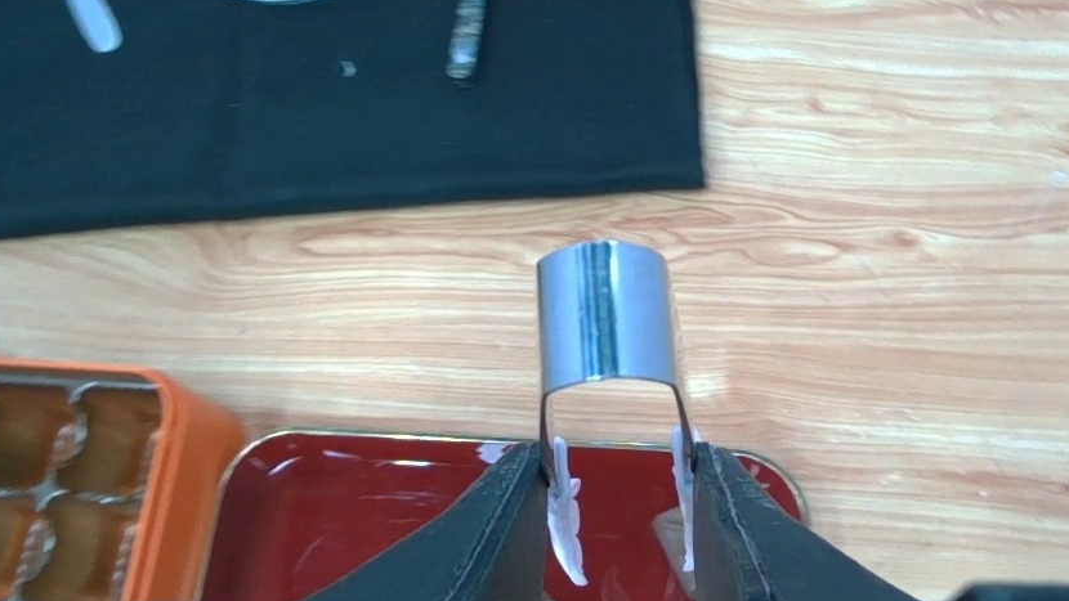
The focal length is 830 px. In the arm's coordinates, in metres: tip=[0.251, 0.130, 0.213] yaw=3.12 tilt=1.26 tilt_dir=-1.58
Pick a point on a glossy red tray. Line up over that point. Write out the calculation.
Glossy red tray: at (331, 490)
Spot straight below the gripper: (645, 597)
Error right in the picture: about -0.133 m
Error up in the picture: about 0.044 m
Picture right, in the arm's axes = (cos(yaw), sin(yaw)) = (cos(3.12), sin(3.12)) = (-1.000, 0.022)
Picture up, in the arm's axes = (-sin(yaw), cos(yaw)) = (-0.022, -1.000)
Move = error right * picture right + error up * picture up = -0.133 * (-1.000, 0.022) + 0.044 * (-0.022, -1.000) = (0.132, -0.047) m
Goal = tip + move = (0.251, 0.130) + (0.132, -0.047) = (0.383, 0.083) m
Length of the move = sqrt(0.132^2 + (-0.047)^2) = 0.140 m
Already lined up (within 0.02 m)? 0.140 >= 0.02, so no
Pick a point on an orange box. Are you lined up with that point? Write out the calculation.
Orange box: at (10, 478)
Spot straight below the gripper: (645, 597)
Error right in the picture: about -0.253 m
Error up in the picture: about 0.044 m
Picture right, in the arm's axes = (cos(yaw), sin(yaw)) = (cos(3.12), sin(3.12)) = (-1.000, 0.022)
Picture up, in the arm's axes = (-sin(yaw), cos(yaw)) = (-0.022, -1.000)
Move = error right * picture right + error up * picture up = -0.253 * (-1.000, 0.022) + 0.044 * (-0.022, -1.000) = (0.252, -0.050) m
Goal = tip + move = (0.251, 0.130) + (0.252, -0.050) = (0.503, 0.080) m
Length of the move = sqrt(0.252^2 + (-0.050)^2) = 0.257 m
Lined up (within 0.02 m)? 0.257 >= 0.02, so no
